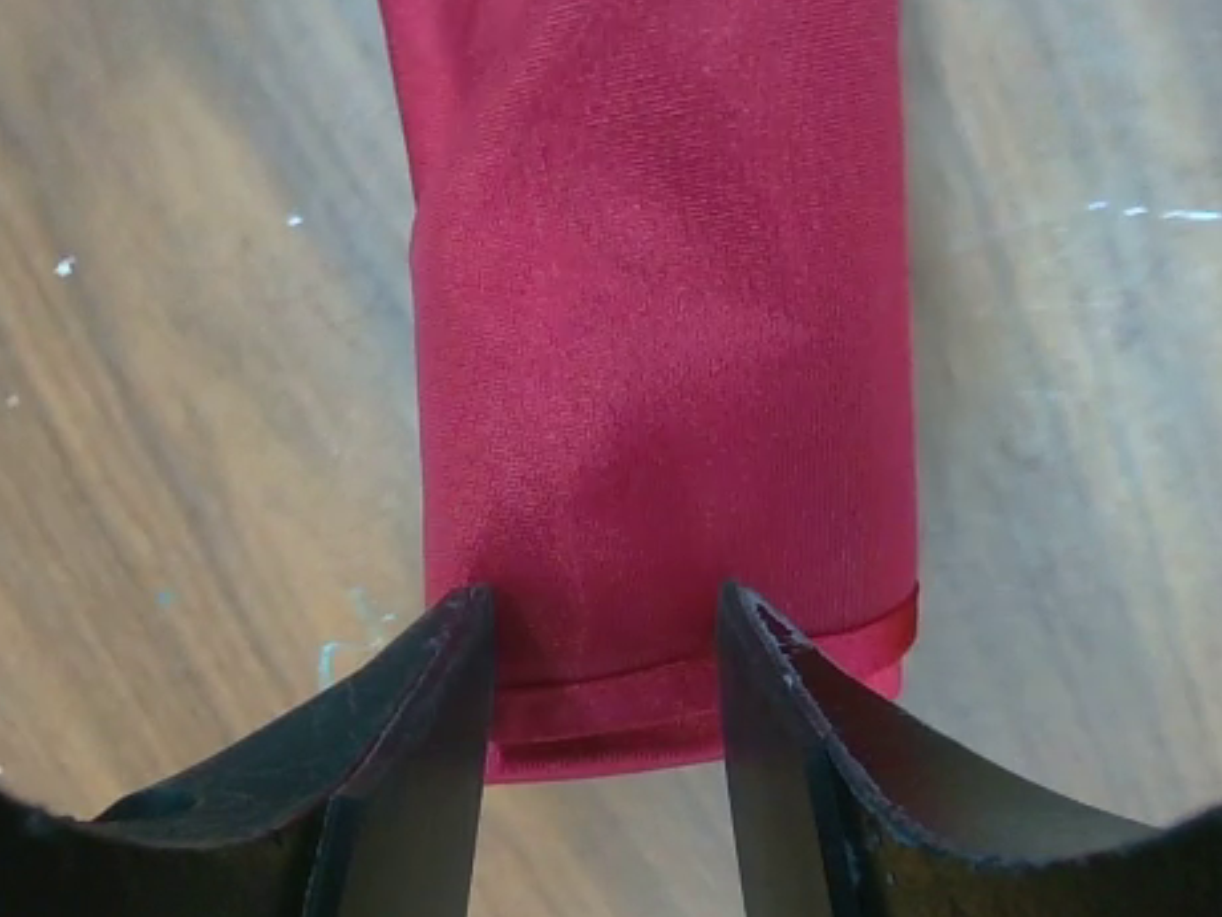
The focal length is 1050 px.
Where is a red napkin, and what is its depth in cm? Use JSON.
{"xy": [638, 19], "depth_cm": 13.6}
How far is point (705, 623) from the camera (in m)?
0.15
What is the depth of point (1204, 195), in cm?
14.6
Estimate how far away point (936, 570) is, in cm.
17.4
